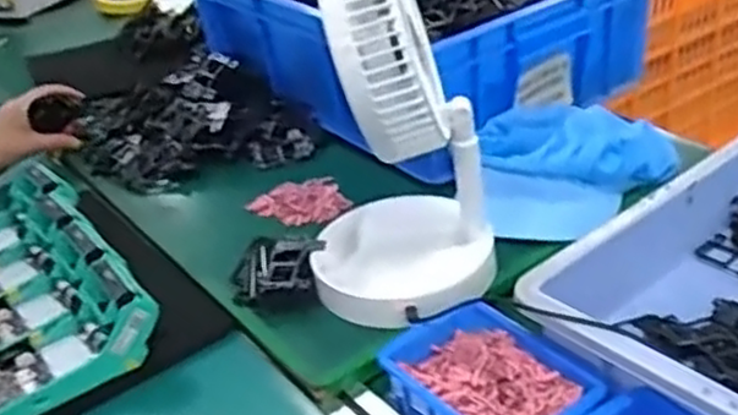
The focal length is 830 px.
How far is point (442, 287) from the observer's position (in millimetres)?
684

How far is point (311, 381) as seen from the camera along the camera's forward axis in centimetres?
63.8

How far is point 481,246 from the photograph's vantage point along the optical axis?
0.706 meters

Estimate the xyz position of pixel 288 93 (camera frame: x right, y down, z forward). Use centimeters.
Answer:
(-9.6, -13.7, 102.3)

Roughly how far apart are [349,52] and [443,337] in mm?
222

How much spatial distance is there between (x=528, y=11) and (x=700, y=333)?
36.4cm

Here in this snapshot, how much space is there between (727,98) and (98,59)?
40.05 inches

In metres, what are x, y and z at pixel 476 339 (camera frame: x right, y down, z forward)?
(0.081, 0.099, 0.617)

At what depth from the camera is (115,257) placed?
0.729m

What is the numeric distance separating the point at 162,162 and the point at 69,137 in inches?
6.04

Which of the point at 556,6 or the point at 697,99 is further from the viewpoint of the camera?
the point at 697,99

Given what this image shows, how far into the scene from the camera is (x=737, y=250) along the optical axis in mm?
699

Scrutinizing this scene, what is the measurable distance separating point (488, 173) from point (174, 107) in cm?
41.2

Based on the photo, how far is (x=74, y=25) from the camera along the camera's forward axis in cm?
140.5

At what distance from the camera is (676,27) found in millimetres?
1278

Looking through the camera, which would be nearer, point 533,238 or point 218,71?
point 533,238

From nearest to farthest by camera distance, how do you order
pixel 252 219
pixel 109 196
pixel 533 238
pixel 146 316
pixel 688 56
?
pixel 146 316, pixel 533 238, pixel 252 219, pixel 109 196, pixel 688 56

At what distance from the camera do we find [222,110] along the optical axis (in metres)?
0.969

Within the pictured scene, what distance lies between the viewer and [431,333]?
62.1cm

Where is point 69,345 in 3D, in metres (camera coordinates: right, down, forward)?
(-0.240, 0.112, 0.693)

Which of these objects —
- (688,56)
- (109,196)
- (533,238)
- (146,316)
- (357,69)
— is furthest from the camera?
(688,56)

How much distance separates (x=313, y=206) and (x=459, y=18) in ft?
0.858

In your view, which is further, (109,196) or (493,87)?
(109,196)
